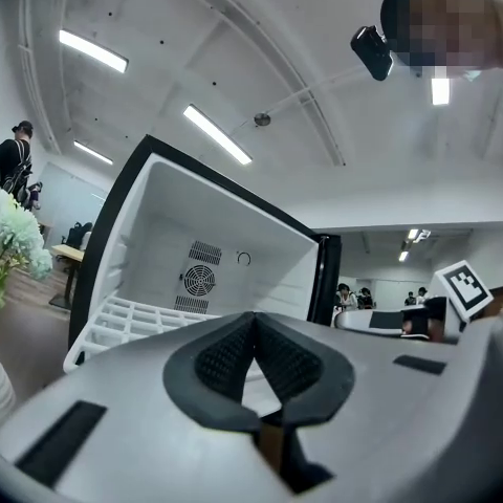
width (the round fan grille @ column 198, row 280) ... 8 centimetres.
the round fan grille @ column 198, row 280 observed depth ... 40 centimetres.
